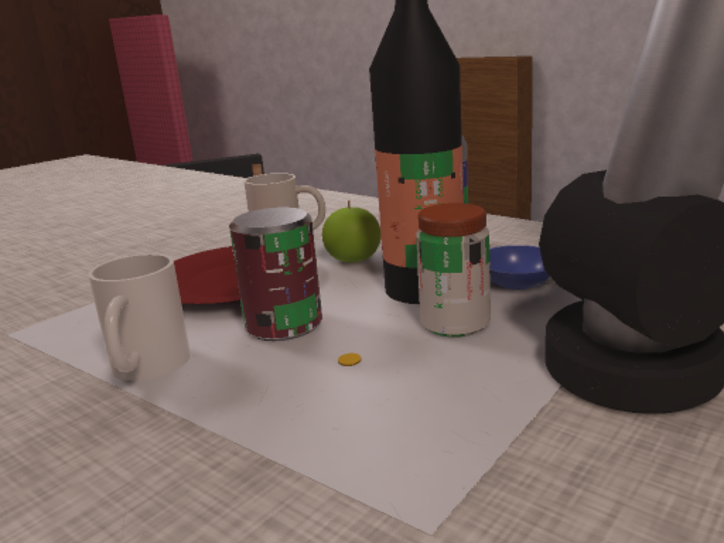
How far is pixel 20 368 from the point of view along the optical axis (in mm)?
603

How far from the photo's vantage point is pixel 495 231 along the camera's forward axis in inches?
34.07

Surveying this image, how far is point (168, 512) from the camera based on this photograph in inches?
15.85

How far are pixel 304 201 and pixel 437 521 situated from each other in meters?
0.789

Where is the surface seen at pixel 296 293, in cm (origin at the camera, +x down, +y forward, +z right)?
(1.9, 58.9, -5.8)

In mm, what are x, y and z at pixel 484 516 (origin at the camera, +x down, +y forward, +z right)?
(142, 368, 71)

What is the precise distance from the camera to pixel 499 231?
0.864 metres

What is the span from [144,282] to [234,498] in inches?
8.08

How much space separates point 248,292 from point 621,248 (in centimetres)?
33.0

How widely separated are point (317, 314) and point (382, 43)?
26.3 centimetres

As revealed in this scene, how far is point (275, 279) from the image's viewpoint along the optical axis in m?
0.579

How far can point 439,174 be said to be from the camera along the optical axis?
1.994 feet

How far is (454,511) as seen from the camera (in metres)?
0.375

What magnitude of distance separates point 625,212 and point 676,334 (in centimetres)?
9.2

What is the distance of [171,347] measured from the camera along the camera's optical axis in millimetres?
563

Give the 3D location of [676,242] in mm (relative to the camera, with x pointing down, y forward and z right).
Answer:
(-19, 398, 205)

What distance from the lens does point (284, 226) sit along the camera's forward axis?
568 millimetres
